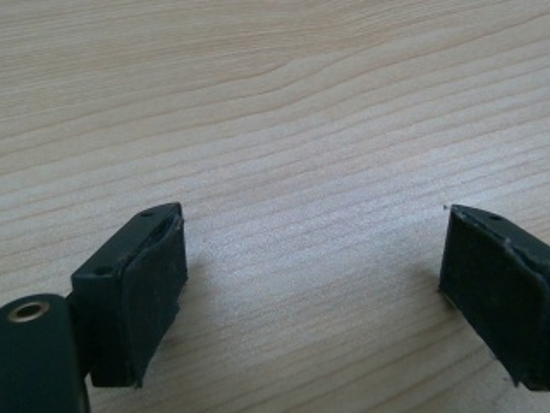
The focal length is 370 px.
point (224,336) distance from viewpoint - 10 centimetres
point (418,167) → point (181,64) length - 10 centimetres
point (200,243) depth - 12 centimetres
true distance point (224,336) to point (191,147) - 7 centimetres
depth of point (418,167) - 13 centimetres
point (488,95) z distance from camera - 14 centimetres
point (191,147)/point (146,43) farther from lens - Point (146,43)
camera depth of point (181,64) - 15 centimetres
